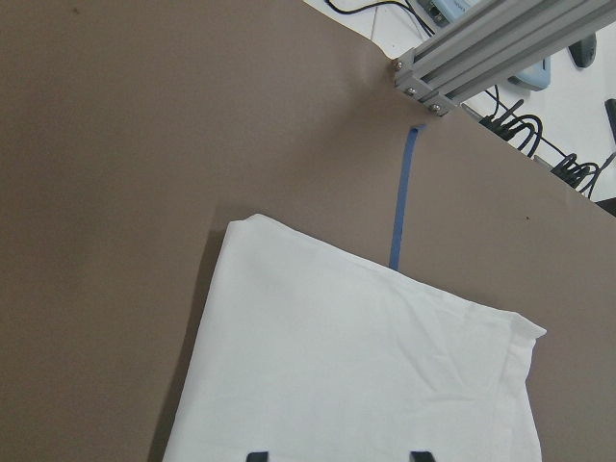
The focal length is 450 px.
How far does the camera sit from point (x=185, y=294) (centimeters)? ~27.4cm
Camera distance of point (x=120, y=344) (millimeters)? ~249mm
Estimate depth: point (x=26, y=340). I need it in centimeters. ~22.5cm
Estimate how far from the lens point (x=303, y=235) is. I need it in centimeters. ~32.9cm
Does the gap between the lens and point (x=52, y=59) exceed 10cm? yes
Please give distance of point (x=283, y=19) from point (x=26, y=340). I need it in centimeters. ~29.2cm
